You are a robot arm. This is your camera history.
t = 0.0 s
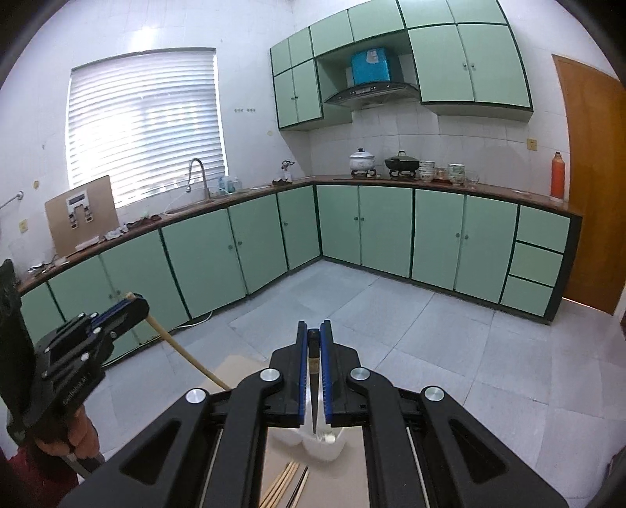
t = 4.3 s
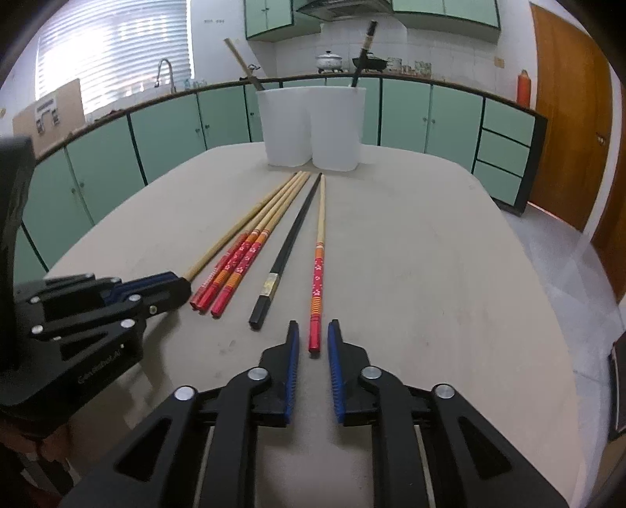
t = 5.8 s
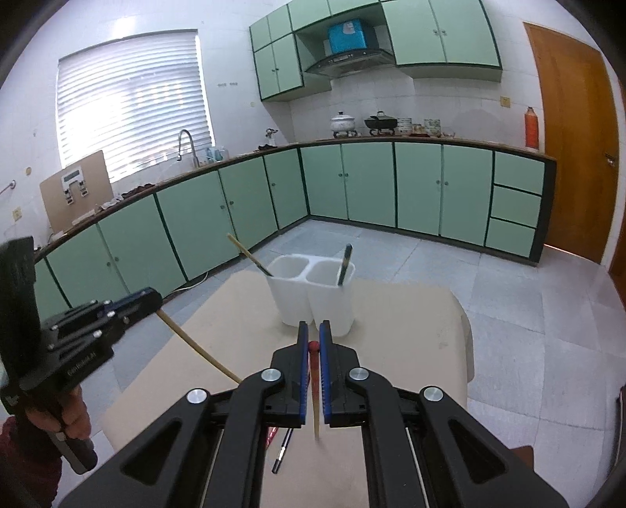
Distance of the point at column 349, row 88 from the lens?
1.95 metres
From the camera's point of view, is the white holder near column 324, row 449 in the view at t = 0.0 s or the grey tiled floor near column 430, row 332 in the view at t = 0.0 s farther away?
the grey tiled floor
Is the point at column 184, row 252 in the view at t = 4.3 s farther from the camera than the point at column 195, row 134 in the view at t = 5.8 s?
no
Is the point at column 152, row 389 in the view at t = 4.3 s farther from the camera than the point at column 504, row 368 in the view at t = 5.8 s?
no
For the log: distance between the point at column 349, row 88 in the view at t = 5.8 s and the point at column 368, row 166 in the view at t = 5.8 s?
1.05 metres
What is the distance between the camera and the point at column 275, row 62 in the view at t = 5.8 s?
1.78 metres
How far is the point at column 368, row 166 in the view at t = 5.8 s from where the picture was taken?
1.76 metres
